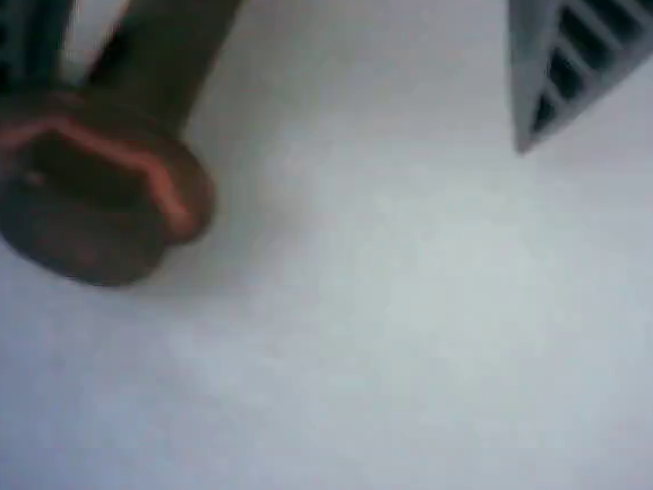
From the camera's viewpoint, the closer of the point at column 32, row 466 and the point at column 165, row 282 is the point at column 32, row 466.
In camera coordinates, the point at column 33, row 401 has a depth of 0.11 metres.
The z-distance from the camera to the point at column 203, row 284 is 0.12 metres.
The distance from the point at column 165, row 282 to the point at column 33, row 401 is 0.04 metres.
